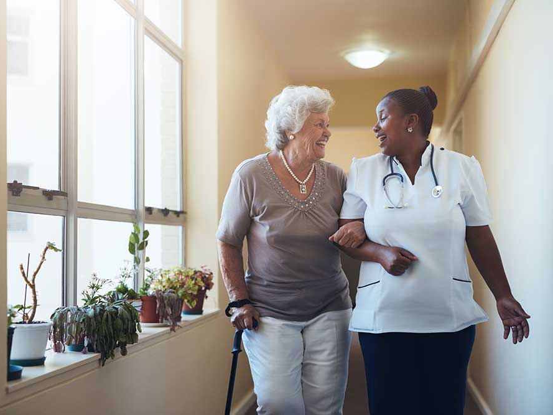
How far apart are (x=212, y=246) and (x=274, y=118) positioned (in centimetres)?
156

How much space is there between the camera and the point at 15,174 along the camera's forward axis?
2048 mm

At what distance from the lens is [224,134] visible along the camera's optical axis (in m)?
3.95

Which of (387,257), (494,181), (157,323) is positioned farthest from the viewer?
(494,181)

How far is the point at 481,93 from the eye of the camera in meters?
4.09

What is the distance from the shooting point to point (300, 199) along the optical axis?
2.19m

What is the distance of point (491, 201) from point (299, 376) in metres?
1.94

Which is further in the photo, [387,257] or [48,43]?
[48,43]

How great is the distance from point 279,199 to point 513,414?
170 centimetres

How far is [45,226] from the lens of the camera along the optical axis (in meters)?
2.24

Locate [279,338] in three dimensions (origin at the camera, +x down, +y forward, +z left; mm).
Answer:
(440, 2117, -11)

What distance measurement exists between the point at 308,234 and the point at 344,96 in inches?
234

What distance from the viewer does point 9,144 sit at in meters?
2.04

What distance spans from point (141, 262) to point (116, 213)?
1.15 feet

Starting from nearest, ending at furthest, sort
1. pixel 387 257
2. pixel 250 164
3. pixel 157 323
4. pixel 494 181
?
pixel 387 257, pixel 250 164, pixel 157 323, pixel 494 181

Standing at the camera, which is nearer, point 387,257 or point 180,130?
point 387,257

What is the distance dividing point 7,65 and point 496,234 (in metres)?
2.54

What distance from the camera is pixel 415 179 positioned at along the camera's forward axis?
1864 mm

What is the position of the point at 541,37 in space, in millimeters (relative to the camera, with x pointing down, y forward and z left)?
(-615, 2261, -959)

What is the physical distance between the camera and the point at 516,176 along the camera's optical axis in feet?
9.08

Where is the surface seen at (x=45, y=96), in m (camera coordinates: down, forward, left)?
(-0.40, 2.28, 0.83)

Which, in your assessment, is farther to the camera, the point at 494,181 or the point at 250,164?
the point at 494,181

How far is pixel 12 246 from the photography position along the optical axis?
79.6 inches
